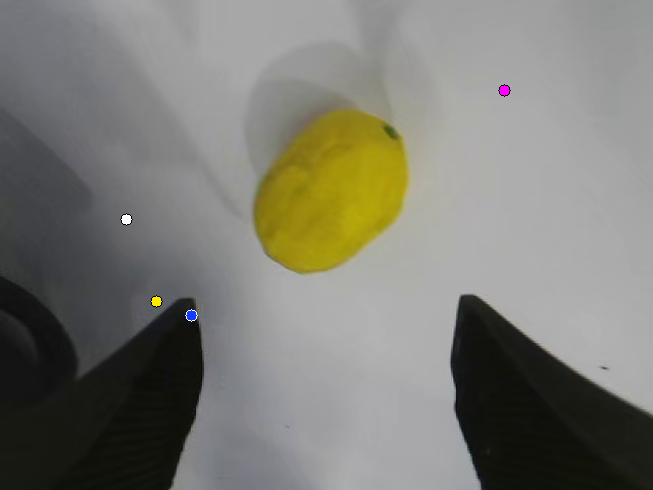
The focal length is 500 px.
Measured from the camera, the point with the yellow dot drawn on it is 26.0 centimeters away.
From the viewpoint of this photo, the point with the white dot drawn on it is 24.5 centimeters away.
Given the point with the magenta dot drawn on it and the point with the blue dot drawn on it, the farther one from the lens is the point with the magenta dot drawn on it.
